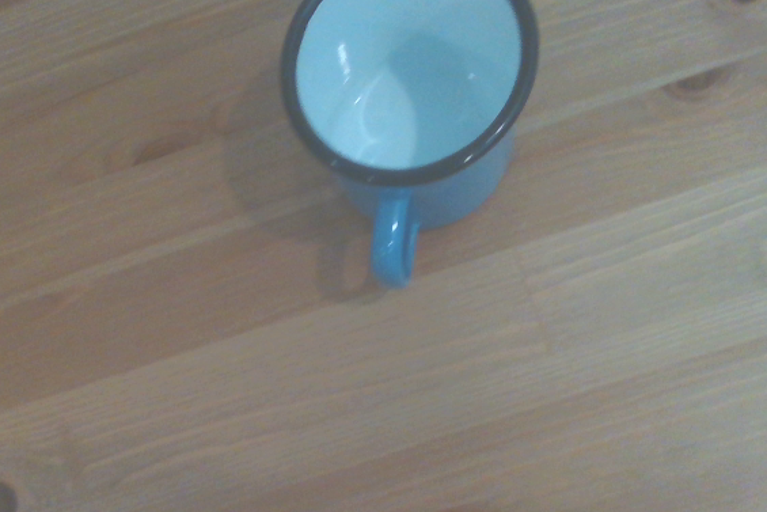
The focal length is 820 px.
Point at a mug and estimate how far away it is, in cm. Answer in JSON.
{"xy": [409, 56], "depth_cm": 31.7}
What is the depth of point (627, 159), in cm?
35.2
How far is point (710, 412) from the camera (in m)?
0.328
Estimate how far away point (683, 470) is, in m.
0.326
